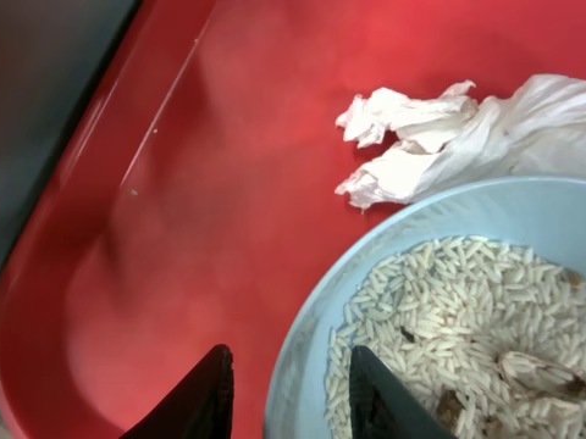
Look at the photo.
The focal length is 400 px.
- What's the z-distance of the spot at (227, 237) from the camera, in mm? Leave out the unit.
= 136
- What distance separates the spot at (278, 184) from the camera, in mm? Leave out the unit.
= 136
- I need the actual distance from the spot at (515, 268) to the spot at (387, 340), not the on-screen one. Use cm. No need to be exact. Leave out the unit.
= 4
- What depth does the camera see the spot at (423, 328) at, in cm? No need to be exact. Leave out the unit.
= 12
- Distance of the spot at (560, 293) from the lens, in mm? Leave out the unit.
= 113
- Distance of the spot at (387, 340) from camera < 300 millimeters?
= Yes.
